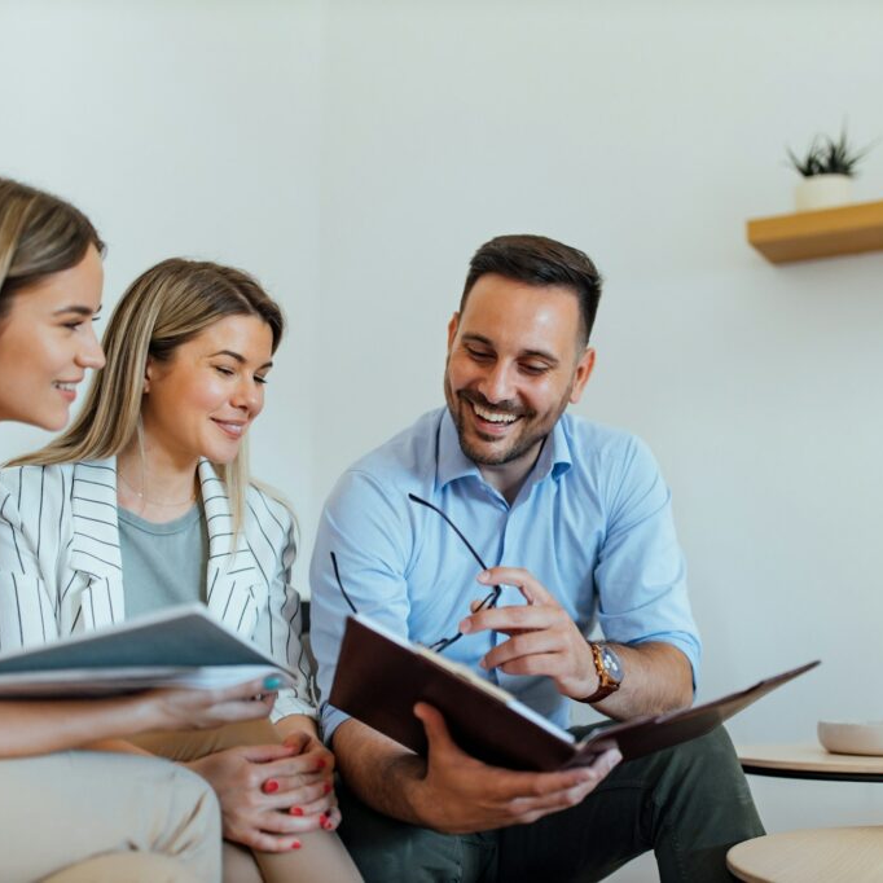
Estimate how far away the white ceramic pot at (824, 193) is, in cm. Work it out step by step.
Edge pixels: (795, 195), (854, 187)
Actual size ~ 12.6 cm
Size in pixels = sqrt((854 - 795)**2 + (195 - 187)**2) = 60 px
Focal length ~ 1300 px
Distance = focal length * actual size / size in pixels = 1300 * 12.6 / 60 = 273.0 cm
